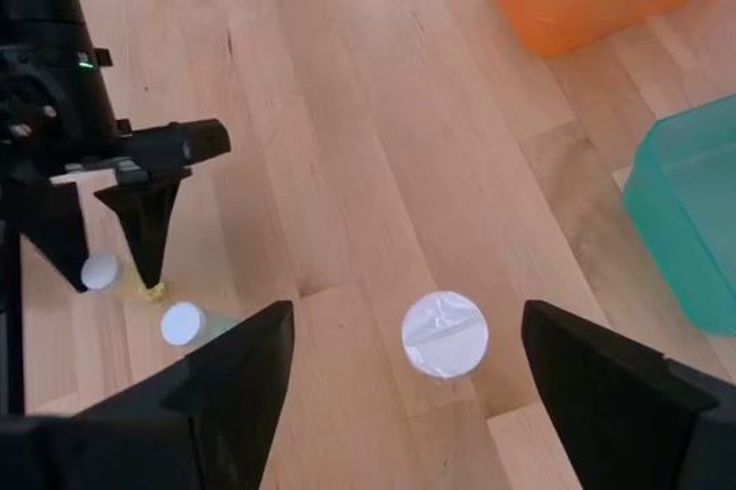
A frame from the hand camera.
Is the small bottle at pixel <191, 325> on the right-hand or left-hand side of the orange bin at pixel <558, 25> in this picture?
Left.
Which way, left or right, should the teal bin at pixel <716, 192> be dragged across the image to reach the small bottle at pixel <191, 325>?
Left.
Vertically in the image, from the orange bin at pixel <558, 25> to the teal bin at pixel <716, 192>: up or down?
Down.
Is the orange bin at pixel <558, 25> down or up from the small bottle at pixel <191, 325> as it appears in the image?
Up.
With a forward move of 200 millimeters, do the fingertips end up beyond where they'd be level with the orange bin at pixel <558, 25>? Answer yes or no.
No.
